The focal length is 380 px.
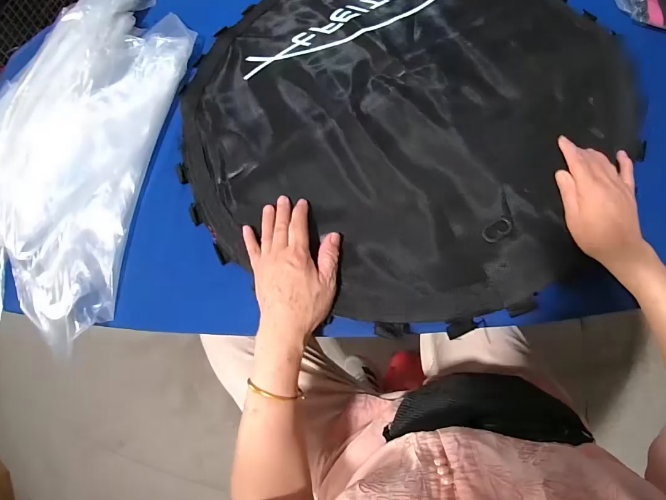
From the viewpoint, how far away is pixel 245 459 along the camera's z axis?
14.48 inches

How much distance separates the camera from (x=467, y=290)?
16.44 inches

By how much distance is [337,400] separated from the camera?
54.5 cm

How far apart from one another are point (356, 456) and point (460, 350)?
0.238 m

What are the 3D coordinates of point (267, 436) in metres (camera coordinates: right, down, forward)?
(-0.081, 0.195, 0.368)

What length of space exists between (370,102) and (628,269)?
413mm

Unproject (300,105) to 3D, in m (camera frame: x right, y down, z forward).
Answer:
(-0.059, -0.219, 0.555)

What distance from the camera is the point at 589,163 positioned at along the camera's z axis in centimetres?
37.0

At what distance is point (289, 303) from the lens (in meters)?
0.400

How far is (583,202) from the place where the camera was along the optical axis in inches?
13.78

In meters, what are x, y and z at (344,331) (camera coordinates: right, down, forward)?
(0.011, 0.095, 0.441)

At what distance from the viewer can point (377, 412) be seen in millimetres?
528

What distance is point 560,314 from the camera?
372mm

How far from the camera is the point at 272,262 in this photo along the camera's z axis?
44.0 cm
